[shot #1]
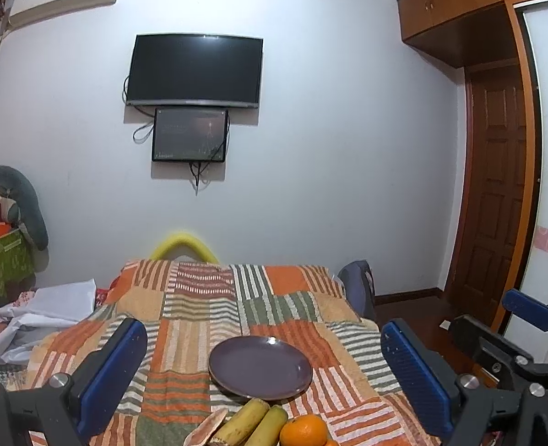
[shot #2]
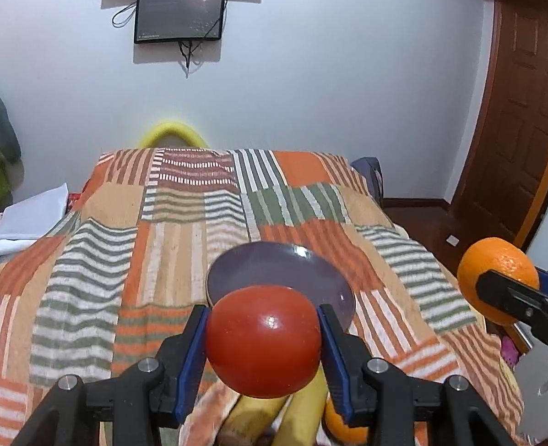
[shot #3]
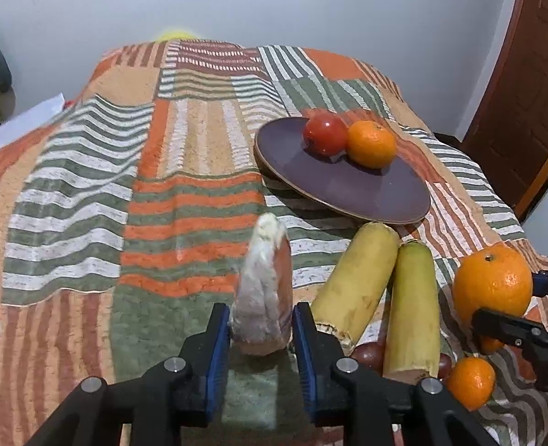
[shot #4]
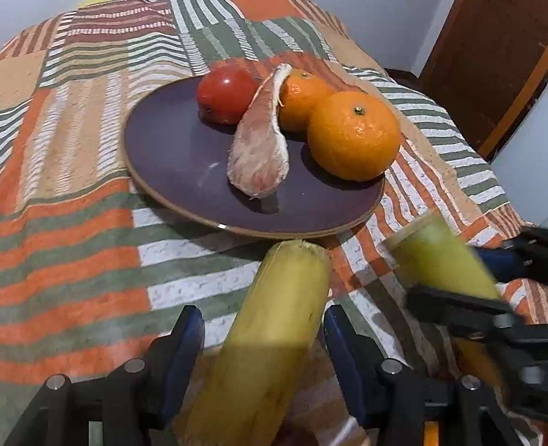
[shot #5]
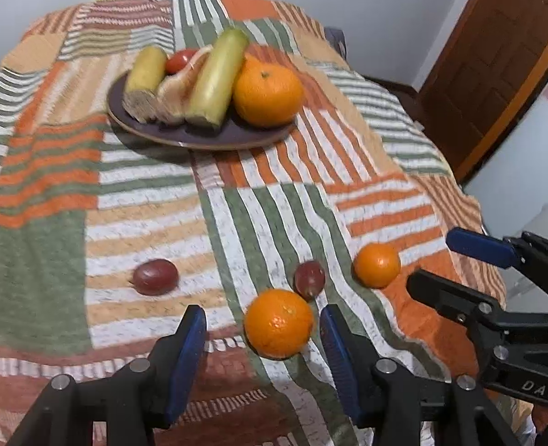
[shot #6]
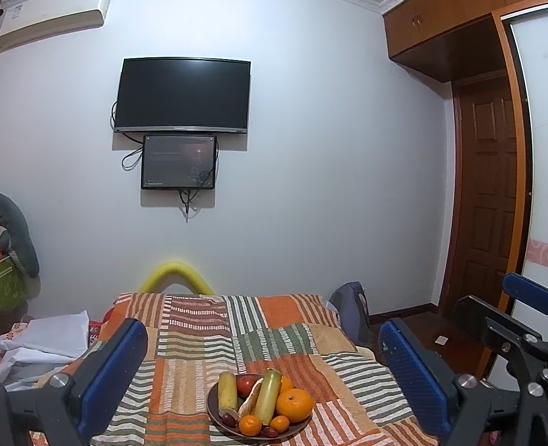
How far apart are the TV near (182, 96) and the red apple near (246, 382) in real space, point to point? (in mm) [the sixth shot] 1374
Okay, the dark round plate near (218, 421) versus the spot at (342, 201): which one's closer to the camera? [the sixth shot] dark round plate near (218, 421)
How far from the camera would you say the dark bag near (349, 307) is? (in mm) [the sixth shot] 1609
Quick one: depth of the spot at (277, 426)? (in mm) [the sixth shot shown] 377
